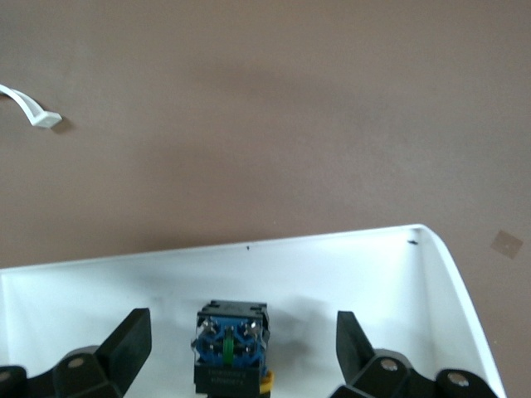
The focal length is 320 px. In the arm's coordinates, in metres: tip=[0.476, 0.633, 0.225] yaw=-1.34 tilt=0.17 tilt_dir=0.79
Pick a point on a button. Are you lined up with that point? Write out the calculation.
Button: pixel (231, 348)
Spot straight below the gripper: (248, 313)
Error right in the image ≈ -0.008 m
Error up in the image ≈ -0.016 m
Image right, in the arm's axes = (cos(yaw), sin(yaw)) = (cos(-1.34), sin(-1.34)) = (0.229, -0.973)
Image up, in the arm's axes = (-sin(yaw), cos(yaw)) = (0.973, 0.229)
Move = error right × image right + error up × image up = -0.008 × (0.229, -0.973) + (-0.016) × (0.973, 0.229) = (-0.017, 0.004) m
Goal = tip + move = (0.476, 0.633) + (-0.017, 0.004) = (0.459, 0.637) m
Length of the move = √((-0.017)² + 0.004²) = 0.017 m
Lined up (within 0.02 m)? 0.017 < 0.02, so yes
